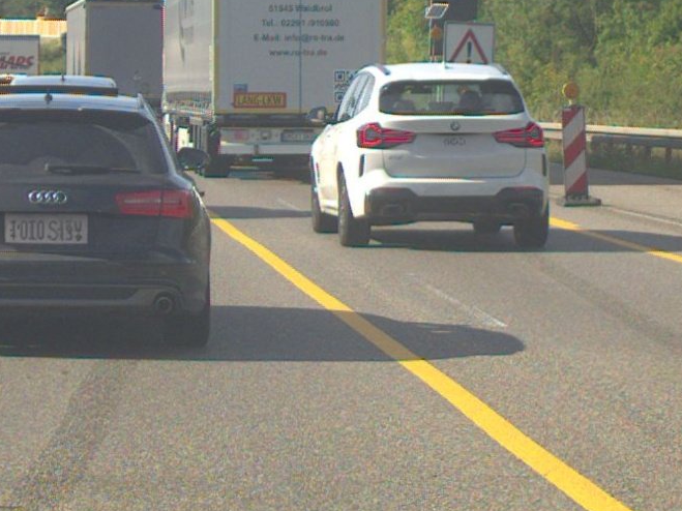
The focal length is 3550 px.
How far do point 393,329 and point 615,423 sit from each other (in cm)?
593

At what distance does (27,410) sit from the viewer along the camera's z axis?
16212 millimetres

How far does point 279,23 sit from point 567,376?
33429 mm

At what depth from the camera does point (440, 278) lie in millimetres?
27351

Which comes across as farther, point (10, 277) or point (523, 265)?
point (523, 265)

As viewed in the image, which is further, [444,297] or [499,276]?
[499,276]

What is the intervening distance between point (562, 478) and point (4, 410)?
3.45m

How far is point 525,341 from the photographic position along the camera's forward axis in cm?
2091

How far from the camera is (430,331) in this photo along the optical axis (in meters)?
21.7

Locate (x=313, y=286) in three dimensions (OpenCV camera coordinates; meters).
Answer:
(-0.21, 0.22, 26.36)

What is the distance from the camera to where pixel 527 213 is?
103 ft

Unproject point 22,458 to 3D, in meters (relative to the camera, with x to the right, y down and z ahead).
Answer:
(-1.26, 0.80, 14.04)

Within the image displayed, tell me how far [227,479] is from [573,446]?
2077 mm

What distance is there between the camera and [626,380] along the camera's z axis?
18470 millimetres

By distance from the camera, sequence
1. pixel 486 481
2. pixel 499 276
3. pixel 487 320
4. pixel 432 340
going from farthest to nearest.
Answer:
pixel 499 276 > pixel 487 320 > pixel 432 340 > pixel 486 481

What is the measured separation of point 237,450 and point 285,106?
3720cm

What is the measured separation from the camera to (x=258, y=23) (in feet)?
168

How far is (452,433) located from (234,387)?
7.60 feet

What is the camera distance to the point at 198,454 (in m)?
14.5

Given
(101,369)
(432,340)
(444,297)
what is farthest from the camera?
(444,297)

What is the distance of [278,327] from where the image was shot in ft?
71.9

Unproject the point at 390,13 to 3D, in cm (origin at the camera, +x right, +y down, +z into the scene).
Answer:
(72, -350, 5173)

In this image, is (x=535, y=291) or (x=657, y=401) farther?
(x=535, y=291)
